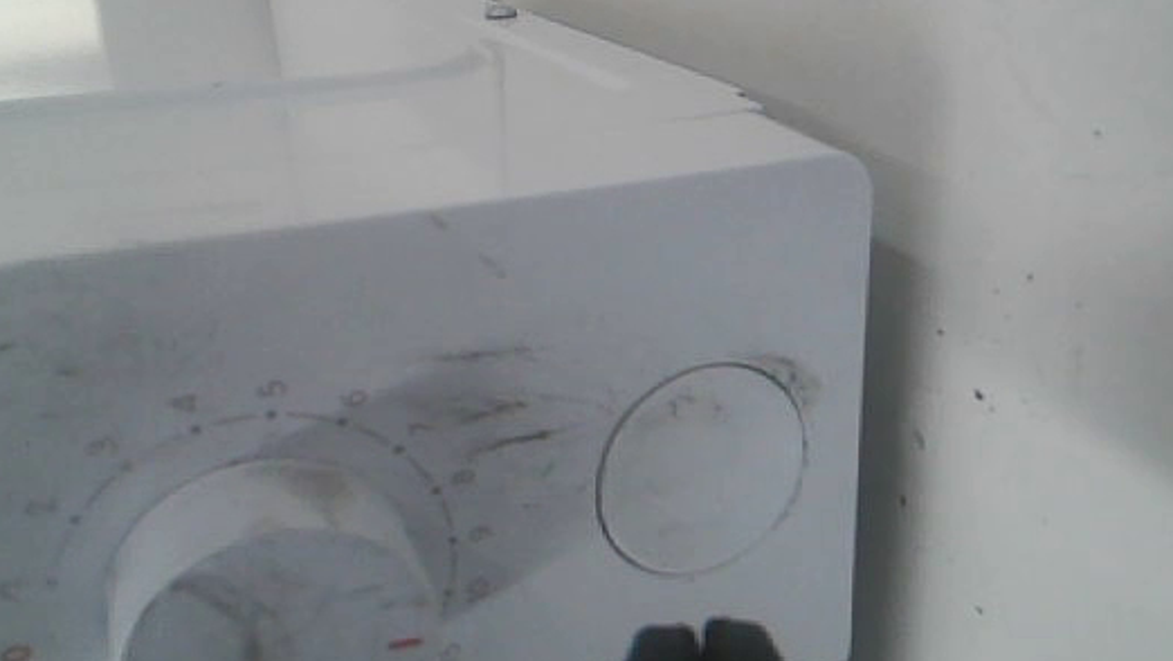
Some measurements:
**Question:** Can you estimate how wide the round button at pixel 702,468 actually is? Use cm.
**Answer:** 3.5

